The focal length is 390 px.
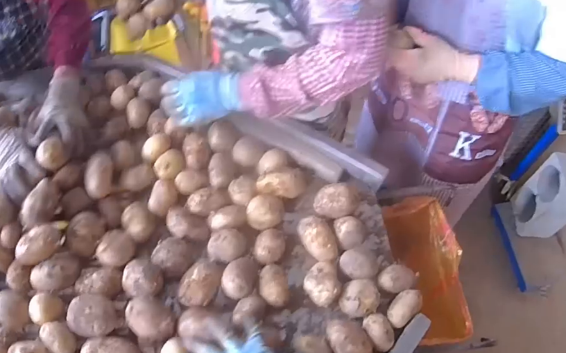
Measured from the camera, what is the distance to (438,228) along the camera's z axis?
742 mm

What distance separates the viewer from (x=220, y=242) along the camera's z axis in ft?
1.930

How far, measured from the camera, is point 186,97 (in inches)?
24.23

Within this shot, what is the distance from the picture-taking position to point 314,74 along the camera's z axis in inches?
21.53

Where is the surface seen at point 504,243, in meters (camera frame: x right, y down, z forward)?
(0.911, 0.257, 1.414)

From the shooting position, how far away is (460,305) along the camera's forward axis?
25.99 inches

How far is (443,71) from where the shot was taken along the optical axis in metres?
0.621

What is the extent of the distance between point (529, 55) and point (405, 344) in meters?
0.522

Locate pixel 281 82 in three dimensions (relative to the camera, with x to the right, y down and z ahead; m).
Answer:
(-0.002, -0.143, 0.586)

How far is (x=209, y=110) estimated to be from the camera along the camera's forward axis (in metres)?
0.625

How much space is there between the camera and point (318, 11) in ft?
1.532

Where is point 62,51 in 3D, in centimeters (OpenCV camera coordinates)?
(-43.9, -26.1, 67.4)

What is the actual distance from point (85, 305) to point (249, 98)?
1.301ft

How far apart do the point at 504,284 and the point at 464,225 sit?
332 mm

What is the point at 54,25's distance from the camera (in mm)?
674
